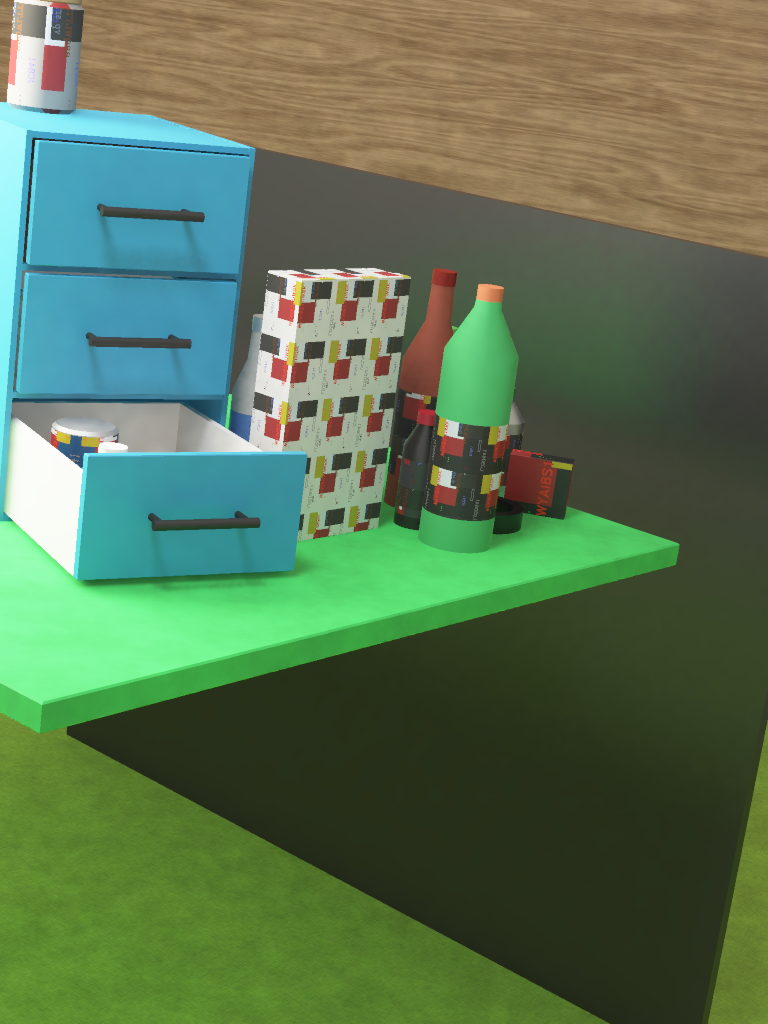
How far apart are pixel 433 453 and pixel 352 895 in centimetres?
125.6

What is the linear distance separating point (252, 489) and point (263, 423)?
164 mm

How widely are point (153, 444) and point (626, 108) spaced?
10.064ft

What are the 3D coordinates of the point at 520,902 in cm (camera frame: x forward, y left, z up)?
(301.0, -21.9, -62.7)

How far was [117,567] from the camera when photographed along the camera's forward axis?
6.325 ft

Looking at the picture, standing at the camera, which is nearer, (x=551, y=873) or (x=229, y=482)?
(x=229, y=482)

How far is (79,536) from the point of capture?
6.237 ft

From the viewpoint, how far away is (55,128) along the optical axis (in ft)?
6.692

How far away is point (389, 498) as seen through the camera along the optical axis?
237.3cm

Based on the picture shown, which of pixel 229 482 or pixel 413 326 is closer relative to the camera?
pixel 229 482

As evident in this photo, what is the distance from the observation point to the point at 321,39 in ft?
17.471

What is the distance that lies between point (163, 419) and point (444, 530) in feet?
1.199

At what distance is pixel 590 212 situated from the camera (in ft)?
16.746

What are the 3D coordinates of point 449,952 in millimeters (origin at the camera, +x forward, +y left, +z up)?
(3073, -107, -723)

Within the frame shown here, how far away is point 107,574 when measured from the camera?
6.314ft

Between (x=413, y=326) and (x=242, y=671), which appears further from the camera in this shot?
(x=413, y=326)

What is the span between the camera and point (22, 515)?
205.6 cm
